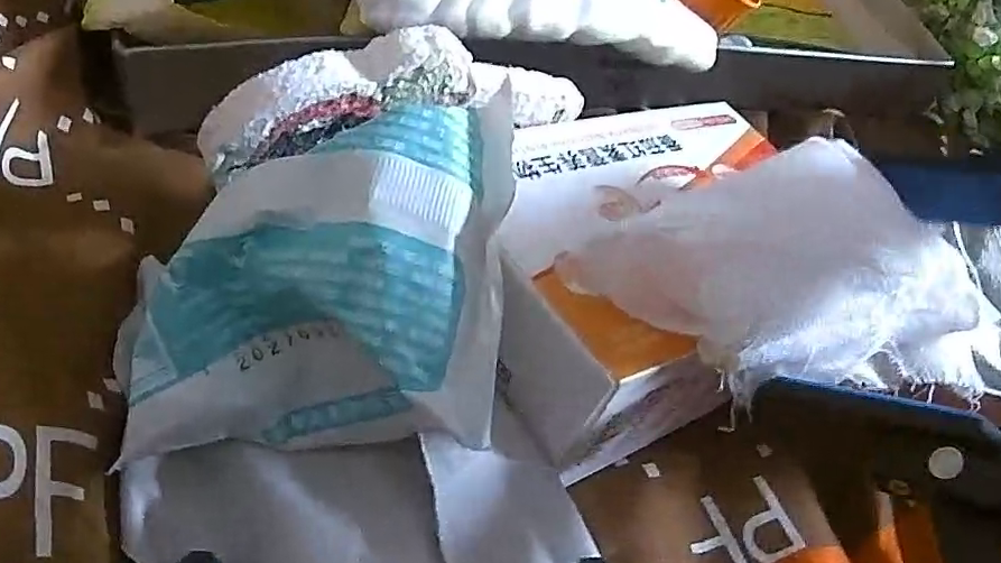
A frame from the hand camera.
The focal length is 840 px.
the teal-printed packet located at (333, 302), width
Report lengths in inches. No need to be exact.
3 in
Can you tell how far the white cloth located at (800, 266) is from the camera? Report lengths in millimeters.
157 mm
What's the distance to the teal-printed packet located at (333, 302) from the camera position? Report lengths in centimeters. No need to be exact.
15 cm
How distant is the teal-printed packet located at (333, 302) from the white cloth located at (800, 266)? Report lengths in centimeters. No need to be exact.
9 cm
